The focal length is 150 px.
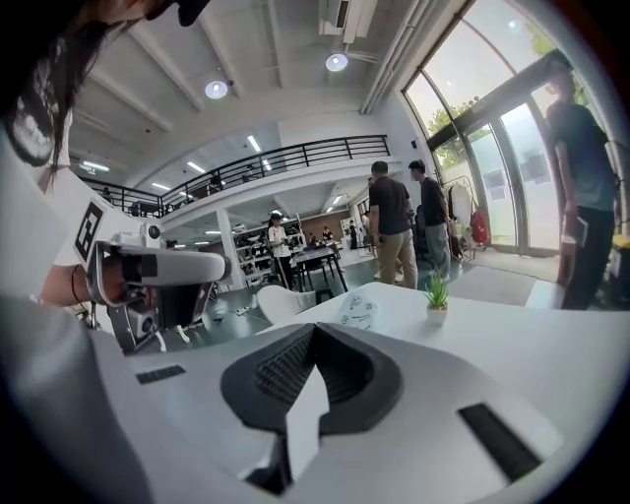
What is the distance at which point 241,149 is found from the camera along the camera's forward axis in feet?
12.371

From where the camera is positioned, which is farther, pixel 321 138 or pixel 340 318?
pixel 321 138

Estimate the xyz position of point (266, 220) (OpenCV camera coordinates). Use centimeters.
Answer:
(-179.8, -110.8, 530.9)

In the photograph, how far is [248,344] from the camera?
0.067 m

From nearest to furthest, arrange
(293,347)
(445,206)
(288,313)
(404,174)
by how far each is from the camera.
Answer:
1. (293,347)
2. (288,313)
3. (445,206)
4. (404,174)

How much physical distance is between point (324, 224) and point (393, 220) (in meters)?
4.249

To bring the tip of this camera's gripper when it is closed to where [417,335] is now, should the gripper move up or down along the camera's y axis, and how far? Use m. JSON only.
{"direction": "down", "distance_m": 0.144}

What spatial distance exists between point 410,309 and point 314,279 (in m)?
2.975

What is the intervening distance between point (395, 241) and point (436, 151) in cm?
316.1

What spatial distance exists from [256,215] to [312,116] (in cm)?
367.1

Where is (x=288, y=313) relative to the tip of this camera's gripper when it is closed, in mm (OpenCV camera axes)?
(-152, 343, 764)

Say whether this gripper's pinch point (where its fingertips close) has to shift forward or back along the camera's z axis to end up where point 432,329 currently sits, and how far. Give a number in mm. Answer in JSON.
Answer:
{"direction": "forward", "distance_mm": 163}

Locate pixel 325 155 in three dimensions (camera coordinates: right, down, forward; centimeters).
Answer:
(29.4, -260.4, 366.2)

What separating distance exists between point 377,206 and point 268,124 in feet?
14.001

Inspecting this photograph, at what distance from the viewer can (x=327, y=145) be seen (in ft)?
11.896

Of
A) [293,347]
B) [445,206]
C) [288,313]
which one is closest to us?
[293,347]

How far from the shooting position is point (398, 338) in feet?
0.951

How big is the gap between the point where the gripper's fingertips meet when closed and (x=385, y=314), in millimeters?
388

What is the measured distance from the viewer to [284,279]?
2770 mm

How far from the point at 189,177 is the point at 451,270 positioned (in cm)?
737.9

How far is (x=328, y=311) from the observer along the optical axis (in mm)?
499

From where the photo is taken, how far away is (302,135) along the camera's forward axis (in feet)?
11.704

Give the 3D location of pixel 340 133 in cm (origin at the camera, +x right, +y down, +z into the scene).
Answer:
(73.5, -336.4, 360.7)

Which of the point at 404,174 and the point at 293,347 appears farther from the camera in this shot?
the point at 404,174

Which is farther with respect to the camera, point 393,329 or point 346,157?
point 346,157

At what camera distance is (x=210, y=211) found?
11.742ft

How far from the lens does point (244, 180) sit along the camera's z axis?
3.710 metres
